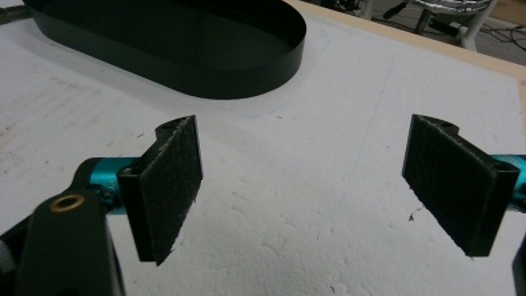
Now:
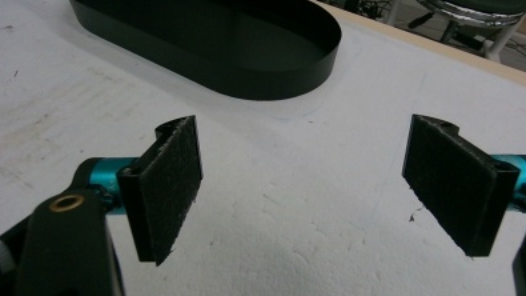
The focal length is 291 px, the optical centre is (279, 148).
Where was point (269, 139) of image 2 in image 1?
[238, 137]
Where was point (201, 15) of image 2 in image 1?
[168, 17]
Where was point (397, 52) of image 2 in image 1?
[365, 43]
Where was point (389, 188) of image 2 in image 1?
[356, 177]
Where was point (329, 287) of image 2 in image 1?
[298, 276]
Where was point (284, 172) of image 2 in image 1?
[253, 168]
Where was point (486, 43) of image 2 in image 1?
[461, 29]
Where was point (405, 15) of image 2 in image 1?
[381, 6]
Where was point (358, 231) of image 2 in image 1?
[327, 220]
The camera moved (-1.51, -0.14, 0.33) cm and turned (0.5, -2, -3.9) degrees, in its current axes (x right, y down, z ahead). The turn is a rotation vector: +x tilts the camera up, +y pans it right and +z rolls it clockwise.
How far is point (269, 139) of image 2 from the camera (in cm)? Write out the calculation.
Match in image 1: (238, 137)
Lens distortion: small
Corrected for the turn = (238, 137) rotated by (-0.5, 2, 3.9) degrees = (249, 137)
Shift in x = 249 - 269 = -20 px
Pixels from centre = 249 - 279 = -30 px
Depth = (focal length * move right - pixels from centre * move ahead) / shift = (291 * (-1.51) - (-30) * 0.33) / (-20) = (-439.41 - (-9.9)) / (-20) = -429.51 / (-20) = 21.5 cm
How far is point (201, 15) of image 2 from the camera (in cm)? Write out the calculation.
Match in image 1: (168, 17)
Lens distortion: small
Corrected for the turn = (168, 17) rotated by (-0.5, 2, 3.9) degrees = (189, 15)
Shift in x = 189 - 201 = -12 px
Pixels from centre = 189 - 279 = -90 px
Depth = (focal length * move right - pixels from centre * move ahead) / shift = (291 * (-1.51) - (-90) * 0.33) / (-12) = (-439.41 - (-29.7)) / (-12) = -409.71 / (-12) = 34.1 cm
